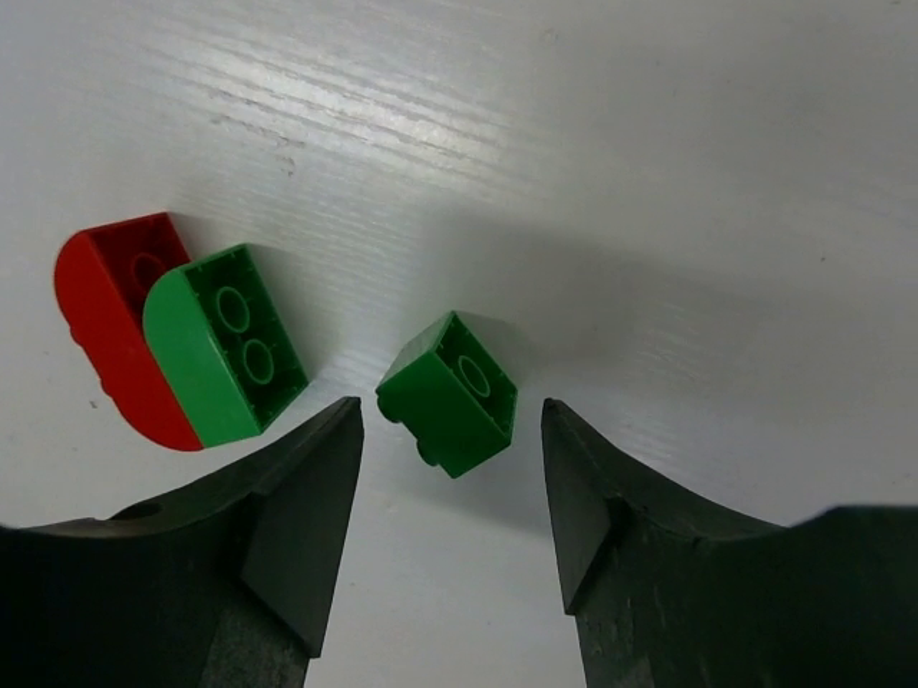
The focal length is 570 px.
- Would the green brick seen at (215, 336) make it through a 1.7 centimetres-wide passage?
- no
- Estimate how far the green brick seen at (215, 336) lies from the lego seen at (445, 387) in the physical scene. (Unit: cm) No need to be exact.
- about 6 centimetres
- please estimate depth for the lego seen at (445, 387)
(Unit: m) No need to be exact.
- about 0.14 metres
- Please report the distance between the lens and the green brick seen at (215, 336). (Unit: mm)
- about 146 millimetres
